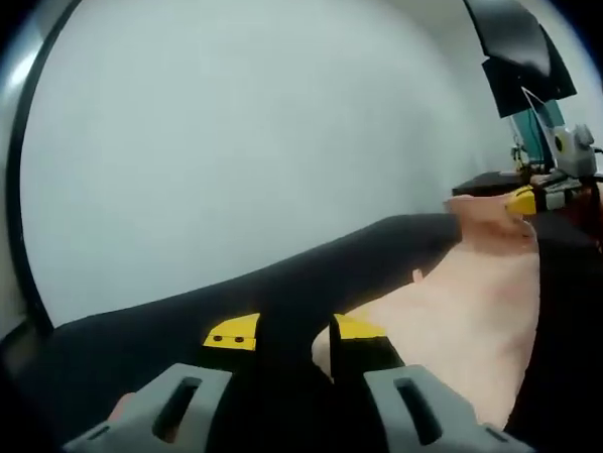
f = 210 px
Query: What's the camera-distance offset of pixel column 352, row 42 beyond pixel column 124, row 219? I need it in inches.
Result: Roughly 11.8 inches.
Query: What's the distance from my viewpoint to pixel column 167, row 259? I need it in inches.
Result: Roughly 16.3 inches.
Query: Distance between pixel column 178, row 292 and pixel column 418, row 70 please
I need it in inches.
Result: Roughly 62.6 inches.
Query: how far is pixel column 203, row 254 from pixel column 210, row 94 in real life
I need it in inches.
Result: Roughly 16.1 inches.
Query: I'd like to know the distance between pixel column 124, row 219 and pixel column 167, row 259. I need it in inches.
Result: Roughly 5.6 inches.
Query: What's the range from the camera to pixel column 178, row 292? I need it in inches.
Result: Roughly 16.7 inches.
